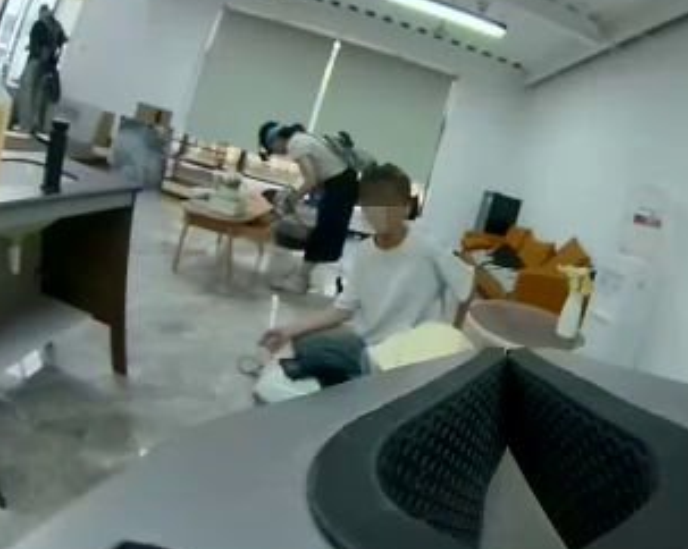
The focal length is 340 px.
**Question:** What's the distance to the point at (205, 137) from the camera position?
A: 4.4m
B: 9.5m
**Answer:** A

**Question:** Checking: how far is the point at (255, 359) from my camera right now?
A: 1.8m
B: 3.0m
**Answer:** A

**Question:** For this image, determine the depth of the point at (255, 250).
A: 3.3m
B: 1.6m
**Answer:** A

